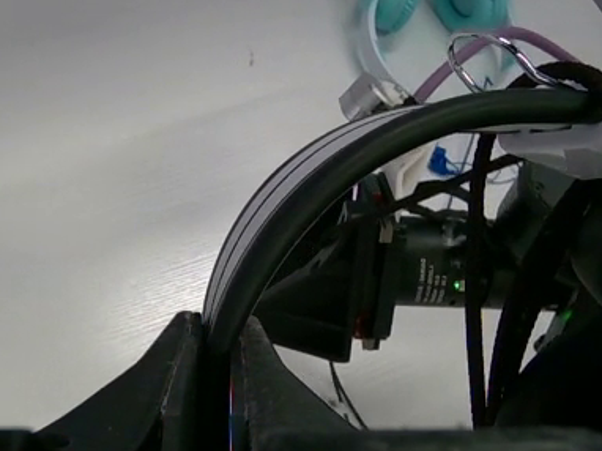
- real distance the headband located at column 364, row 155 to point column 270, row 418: 2 inches
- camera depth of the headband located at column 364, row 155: 5 inches
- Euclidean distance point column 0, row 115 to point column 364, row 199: 14 inches
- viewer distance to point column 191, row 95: 24 inches
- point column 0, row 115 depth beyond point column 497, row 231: 8 inches
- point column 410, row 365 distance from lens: 21 inches
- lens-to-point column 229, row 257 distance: 5 inches
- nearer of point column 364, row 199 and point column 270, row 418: Point column 270, row 418
